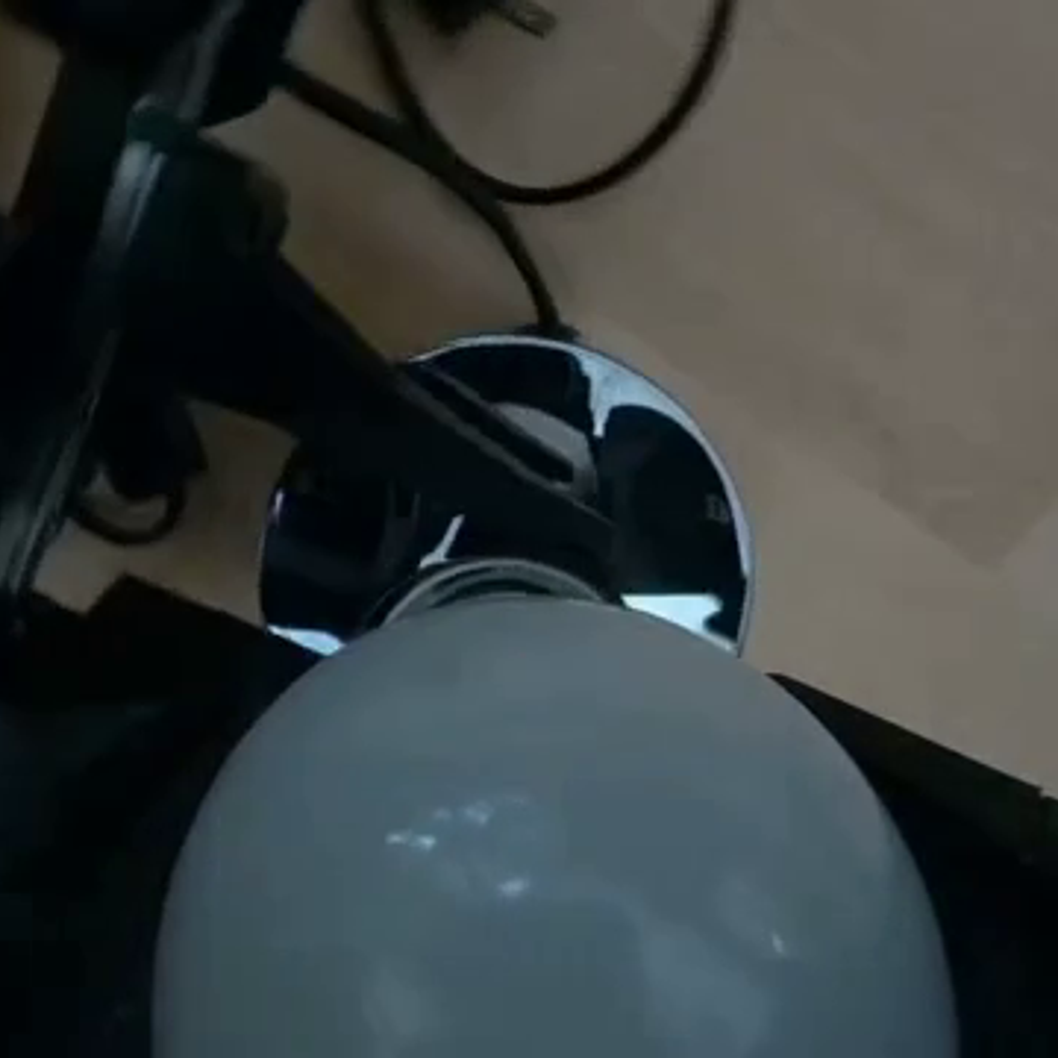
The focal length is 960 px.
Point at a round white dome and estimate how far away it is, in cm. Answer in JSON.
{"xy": [542, 850], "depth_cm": 6.4}
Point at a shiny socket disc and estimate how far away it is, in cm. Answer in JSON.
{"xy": [686, 542], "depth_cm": 19.0}
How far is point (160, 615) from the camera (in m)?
0.15
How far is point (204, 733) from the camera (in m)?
0.09
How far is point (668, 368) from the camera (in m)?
0.21
